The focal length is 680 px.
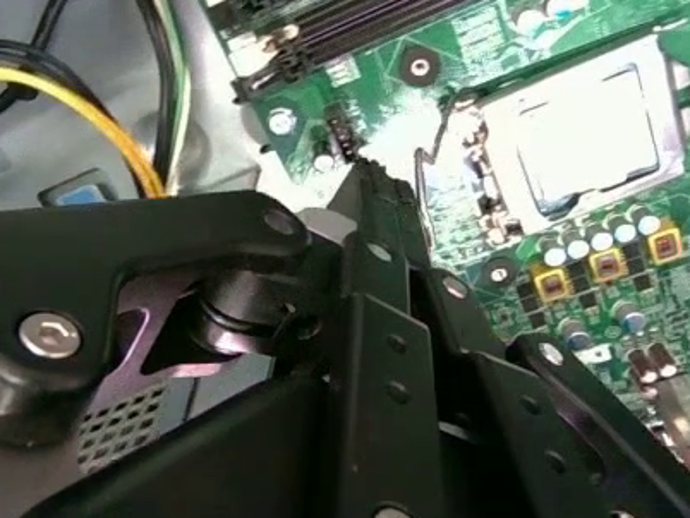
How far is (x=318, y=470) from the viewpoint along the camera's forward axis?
0.242 ft

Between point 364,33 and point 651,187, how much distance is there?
0.10m

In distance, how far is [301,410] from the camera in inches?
3.27

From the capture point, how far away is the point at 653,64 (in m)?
0.19

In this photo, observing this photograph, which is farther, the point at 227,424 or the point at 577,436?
the point at 577,436

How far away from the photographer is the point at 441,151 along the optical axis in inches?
8.20

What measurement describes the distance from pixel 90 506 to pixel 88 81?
0.582ft

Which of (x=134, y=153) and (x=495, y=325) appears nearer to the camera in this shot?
(x=134, y=153)

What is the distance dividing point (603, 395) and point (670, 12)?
0.12 m

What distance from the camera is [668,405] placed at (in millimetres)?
242

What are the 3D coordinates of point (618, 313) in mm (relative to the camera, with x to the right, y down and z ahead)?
(93, 18, 234)

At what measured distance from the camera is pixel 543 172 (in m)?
0.21

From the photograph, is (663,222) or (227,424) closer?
(227,424)

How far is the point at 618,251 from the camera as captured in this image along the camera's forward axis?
22.0 centimetres

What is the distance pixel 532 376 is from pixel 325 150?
0.12 metres

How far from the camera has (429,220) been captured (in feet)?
0.72

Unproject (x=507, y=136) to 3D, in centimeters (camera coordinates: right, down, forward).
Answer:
(4.8, -3.6, 20.2)
